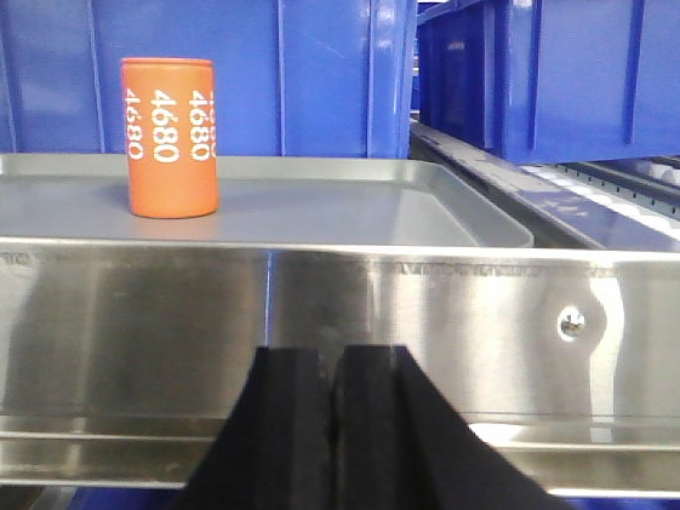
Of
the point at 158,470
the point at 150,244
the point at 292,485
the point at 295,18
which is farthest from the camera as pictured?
the point at 295,18

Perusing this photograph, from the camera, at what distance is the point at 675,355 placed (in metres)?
0.217

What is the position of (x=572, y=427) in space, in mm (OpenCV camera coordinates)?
(80, 59, 214)

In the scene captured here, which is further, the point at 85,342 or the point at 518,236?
the point at 518,236

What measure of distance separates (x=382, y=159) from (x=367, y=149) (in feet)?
0.066

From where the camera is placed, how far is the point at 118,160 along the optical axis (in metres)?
0.456

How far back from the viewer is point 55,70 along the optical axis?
0.447 m

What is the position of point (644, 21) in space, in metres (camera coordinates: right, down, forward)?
(0.292, -0.226, 0.579)

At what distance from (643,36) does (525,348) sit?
0.497 m

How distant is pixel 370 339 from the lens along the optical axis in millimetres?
220

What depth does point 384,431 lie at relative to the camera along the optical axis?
0.089 m

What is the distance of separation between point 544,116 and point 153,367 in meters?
0.508

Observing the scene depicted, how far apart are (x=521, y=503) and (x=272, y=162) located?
1.355ft

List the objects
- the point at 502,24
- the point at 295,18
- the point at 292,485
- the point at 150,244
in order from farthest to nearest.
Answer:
the point at 502,24
the point at 295,18
the point at 150,244
the point at 292,485

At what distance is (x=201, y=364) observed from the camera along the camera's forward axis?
216mm

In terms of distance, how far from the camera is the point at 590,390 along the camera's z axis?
0.713 ft

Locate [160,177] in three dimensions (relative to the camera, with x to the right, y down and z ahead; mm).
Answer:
(-96, -42, 318)

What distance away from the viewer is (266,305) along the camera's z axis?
21.5cm

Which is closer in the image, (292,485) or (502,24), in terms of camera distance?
(292,485)

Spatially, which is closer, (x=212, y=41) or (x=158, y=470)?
(x=158, y=470)

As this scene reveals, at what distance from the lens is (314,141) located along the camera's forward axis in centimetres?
47.4

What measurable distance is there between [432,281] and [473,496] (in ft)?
0.466

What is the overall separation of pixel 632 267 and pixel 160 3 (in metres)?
0.372
